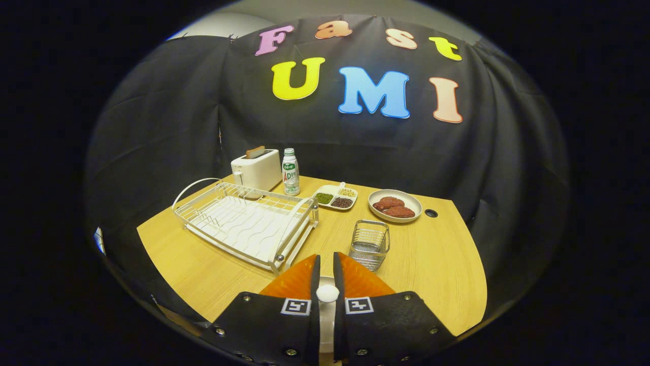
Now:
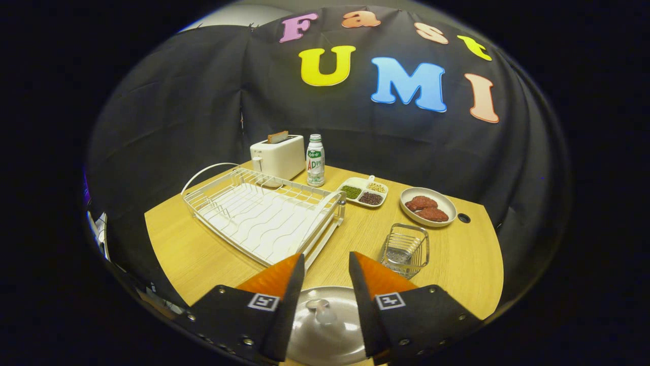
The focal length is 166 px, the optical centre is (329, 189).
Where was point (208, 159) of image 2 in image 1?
[192, 174]
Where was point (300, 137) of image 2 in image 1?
[276, 151]
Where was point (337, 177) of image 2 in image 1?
[311, 185]
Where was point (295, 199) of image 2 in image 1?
[274, 207]
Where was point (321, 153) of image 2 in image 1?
[295, 165]
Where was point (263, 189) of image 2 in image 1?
[246, 200]
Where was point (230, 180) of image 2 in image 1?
[215, 194]
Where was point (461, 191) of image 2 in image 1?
[428, 189]
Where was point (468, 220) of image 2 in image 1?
[435, 215]
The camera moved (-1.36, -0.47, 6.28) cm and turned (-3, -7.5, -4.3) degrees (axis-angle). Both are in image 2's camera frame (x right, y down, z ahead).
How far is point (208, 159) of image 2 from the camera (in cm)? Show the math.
Match in image 1: (192, 174)
Lens distortion: too large to triangulate
Depth by eye: about 74.7 cm
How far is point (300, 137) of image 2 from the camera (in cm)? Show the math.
Match in image 1: (276, 151)
Lens distortion: too large to triangulate
Depth by eye: about 57.5 cm
